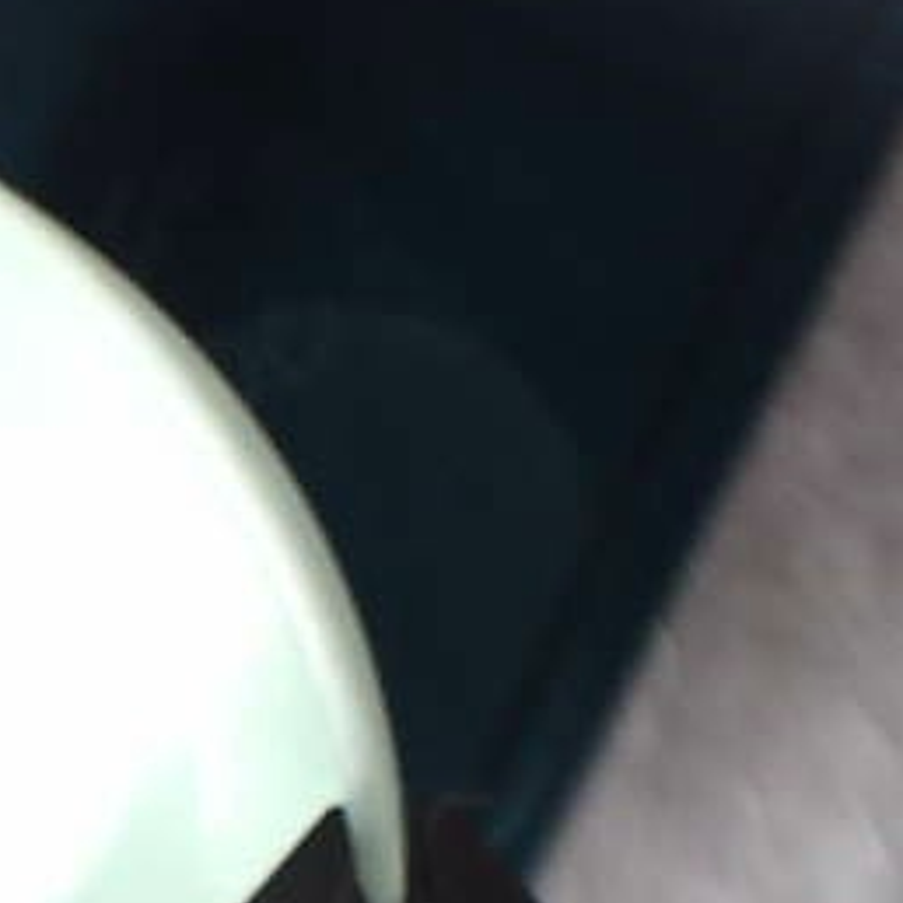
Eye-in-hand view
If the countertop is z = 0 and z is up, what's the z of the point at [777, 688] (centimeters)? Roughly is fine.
0 cm
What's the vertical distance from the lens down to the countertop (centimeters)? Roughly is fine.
22 cm
